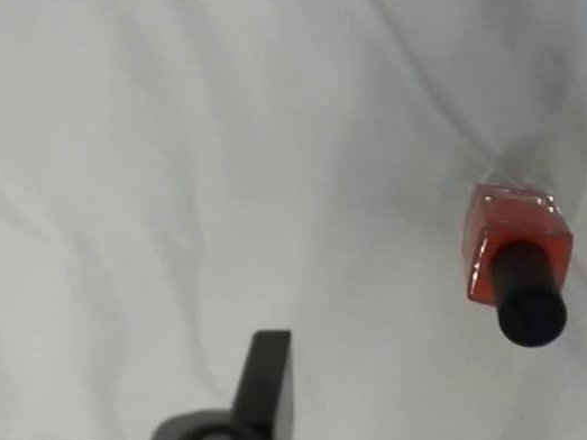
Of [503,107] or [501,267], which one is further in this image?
[503,107]

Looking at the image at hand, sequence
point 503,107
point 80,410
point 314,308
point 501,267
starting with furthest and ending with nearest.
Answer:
point 80,410, point 314,308, point 503,107, point 501,267

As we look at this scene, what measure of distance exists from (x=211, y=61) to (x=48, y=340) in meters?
0.12

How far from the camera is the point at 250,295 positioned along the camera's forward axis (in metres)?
0.30

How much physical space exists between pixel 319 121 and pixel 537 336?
4.33 inches

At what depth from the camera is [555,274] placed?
0.23 metres

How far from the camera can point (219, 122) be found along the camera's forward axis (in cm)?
28.1

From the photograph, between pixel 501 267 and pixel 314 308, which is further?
pixel 314 308

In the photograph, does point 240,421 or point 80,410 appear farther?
point 80,410

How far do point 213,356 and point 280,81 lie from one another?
104 mm

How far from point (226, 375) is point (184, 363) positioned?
0.02 m

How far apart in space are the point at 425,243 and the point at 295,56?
0.253 ft

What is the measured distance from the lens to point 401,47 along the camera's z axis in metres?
0.27

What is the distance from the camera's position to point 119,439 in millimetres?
320

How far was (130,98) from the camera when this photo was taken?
28.3 centimetres

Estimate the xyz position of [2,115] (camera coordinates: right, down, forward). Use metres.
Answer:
(-0.098, -0.036, 0.291)

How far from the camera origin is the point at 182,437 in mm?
116

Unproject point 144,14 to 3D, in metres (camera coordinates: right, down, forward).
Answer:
(-0.048, -0.067, 0.275)

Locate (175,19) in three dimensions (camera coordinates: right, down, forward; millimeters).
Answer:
(-38, -65, 274)

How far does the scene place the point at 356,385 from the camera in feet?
0.99

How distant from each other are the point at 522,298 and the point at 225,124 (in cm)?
12.4

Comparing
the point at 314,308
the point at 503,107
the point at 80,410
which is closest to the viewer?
the point at 503,107

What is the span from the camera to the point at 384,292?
290 millimetres
